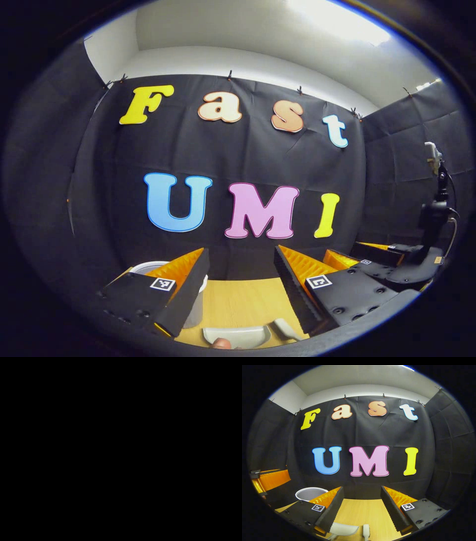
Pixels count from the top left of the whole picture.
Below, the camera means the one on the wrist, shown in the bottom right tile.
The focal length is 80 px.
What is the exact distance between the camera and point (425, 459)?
529 mm

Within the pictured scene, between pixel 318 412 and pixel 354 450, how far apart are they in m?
0.601

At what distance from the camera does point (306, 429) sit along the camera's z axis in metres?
0.645

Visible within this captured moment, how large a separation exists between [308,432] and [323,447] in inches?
10.52

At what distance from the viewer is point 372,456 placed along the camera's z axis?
579 millimetres

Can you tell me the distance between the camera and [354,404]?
587 millimetres

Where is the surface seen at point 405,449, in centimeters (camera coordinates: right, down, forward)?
(37.4, -3.5, 55.3)

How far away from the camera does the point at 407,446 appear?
55.0 centimetres

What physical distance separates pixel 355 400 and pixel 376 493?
0.995 metres

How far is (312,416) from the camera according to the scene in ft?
2.093

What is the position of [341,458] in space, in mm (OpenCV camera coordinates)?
(-140, 49, 606)

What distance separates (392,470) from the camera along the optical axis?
1.860ft

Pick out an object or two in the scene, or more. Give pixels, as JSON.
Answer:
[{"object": "dustpan", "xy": [344, 529]}, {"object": "broom handle", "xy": [366, 531]}]

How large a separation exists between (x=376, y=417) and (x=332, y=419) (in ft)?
1.259

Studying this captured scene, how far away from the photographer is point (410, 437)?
54.4cm
